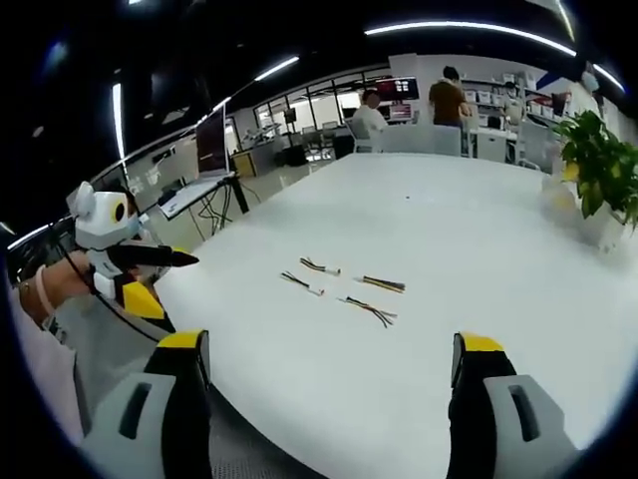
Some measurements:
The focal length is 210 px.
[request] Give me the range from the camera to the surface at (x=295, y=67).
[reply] The surface at (x=295, y=67) sits about 409.3cm away.
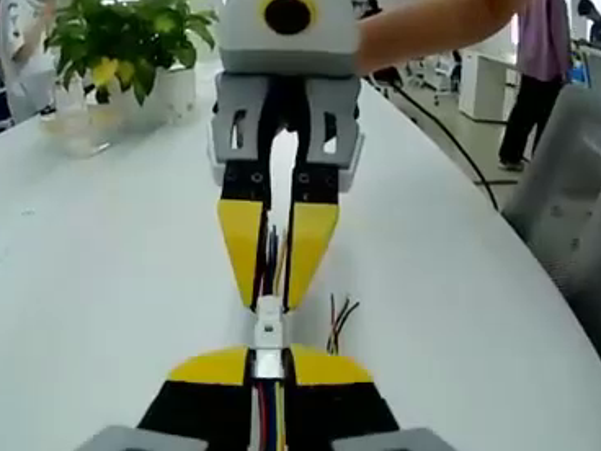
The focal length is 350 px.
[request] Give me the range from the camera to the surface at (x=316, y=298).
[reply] The surface at (x=316, y=298) sits about 26.4cm away.
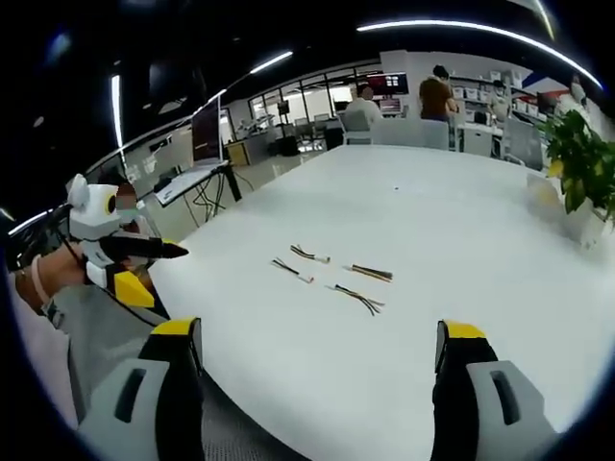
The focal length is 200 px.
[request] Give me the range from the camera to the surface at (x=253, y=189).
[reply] The surface at (x=253, y=189) sits about 315.8cm away.
